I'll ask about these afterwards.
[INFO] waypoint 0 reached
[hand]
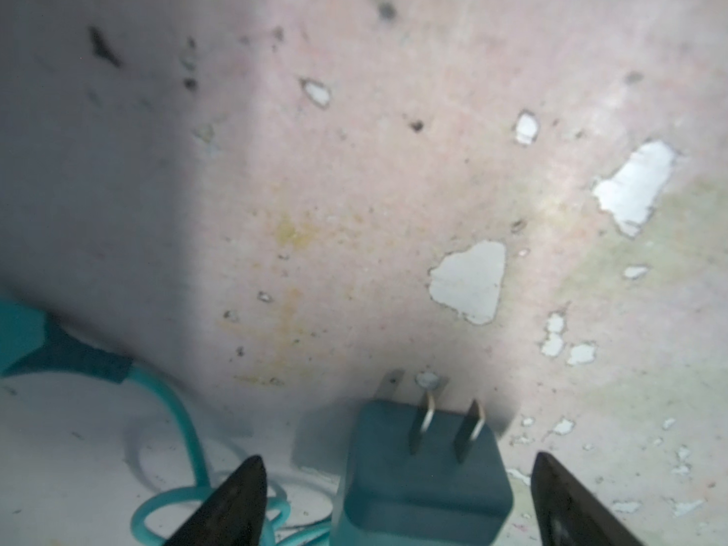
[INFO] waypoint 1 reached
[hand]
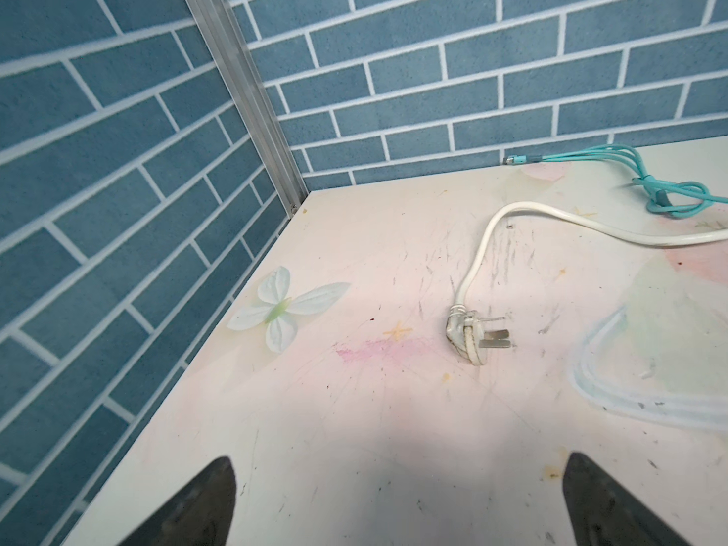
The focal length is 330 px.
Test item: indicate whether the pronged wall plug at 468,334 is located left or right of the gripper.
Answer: Right
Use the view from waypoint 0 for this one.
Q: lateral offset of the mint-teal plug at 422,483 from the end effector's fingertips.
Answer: 0.5 cm right
